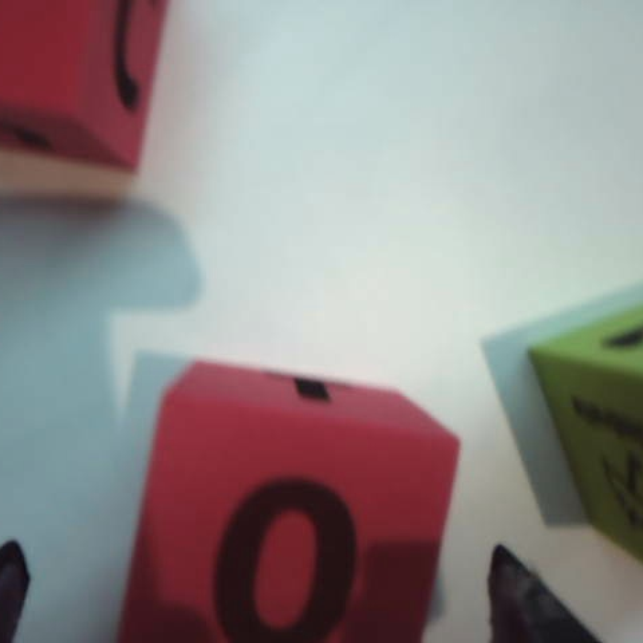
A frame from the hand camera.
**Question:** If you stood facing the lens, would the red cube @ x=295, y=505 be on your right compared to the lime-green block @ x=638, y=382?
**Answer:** yes

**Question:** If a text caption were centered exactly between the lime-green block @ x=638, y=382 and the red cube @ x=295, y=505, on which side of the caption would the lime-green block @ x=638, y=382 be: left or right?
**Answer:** right

